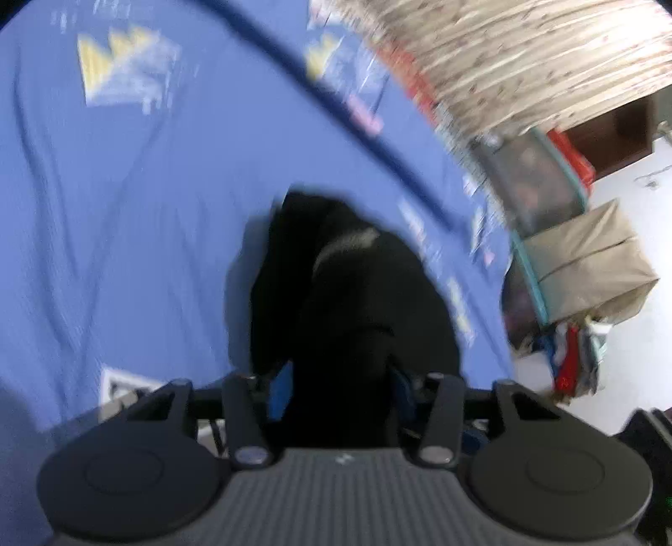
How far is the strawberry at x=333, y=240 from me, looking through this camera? I don't see a strawberry.
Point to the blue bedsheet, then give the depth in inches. x=126, y=210, 5.1 inches
